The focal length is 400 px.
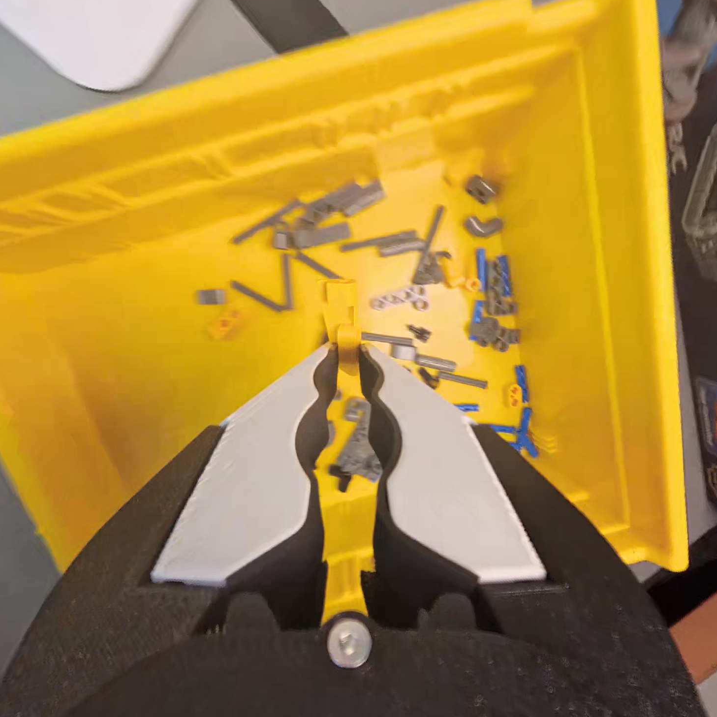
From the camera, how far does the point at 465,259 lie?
0.232 metres

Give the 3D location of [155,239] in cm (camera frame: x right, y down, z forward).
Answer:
(-10.9, -6.2, 21.8)

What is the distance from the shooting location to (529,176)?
192mm

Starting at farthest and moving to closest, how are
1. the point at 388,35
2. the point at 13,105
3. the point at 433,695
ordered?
1. the point at 13,105
2. the point at 388,35
3. the point at 433,695

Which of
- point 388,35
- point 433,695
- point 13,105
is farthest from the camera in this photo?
point 13,105

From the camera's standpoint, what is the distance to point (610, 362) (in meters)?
0.170

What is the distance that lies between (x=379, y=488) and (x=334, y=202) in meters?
0.175

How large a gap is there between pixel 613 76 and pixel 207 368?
220mm

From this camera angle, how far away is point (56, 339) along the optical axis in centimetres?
22.5

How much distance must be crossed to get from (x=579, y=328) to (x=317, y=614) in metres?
0.182

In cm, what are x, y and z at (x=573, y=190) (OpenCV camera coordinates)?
(8.7, -6.7, 16.7)

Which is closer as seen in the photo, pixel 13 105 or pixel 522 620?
pixel 522 620

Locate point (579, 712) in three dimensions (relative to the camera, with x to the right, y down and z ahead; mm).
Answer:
(25, 41, 43)

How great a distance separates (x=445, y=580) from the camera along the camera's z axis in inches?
2.48

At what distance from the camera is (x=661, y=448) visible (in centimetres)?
15.4

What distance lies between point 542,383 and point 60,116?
11.50 inches

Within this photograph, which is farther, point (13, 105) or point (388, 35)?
point (13, 105)

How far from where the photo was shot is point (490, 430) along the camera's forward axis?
9.3cm

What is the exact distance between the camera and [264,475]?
80mm

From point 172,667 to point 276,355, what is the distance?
19.4 centimetres

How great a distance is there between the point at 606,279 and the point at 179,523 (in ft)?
0.566

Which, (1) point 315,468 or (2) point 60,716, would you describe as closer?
(2) point 60,716

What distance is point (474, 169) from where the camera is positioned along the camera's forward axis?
0.734 feet
